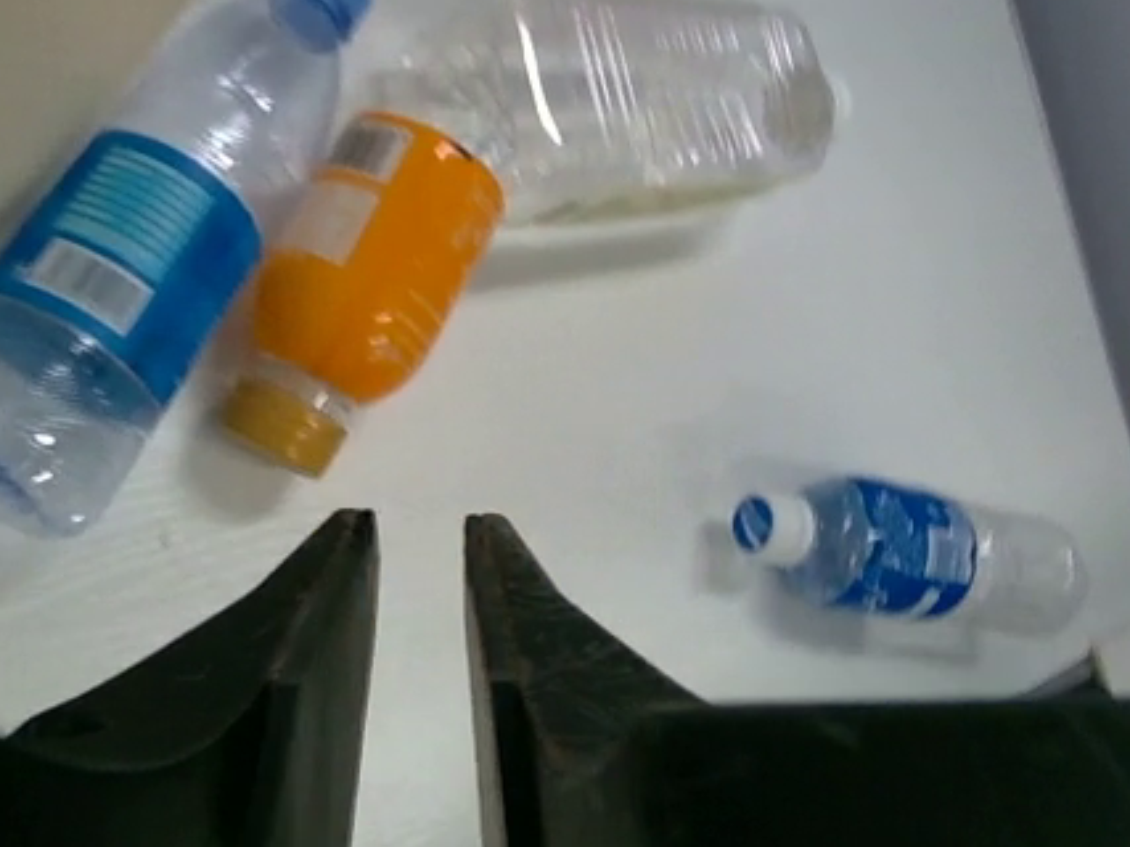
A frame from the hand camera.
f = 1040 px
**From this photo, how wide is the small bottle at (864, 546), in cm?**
I'd say 5.7cm.

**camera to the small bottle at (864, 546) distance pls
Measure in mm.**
It's about 445mm away.

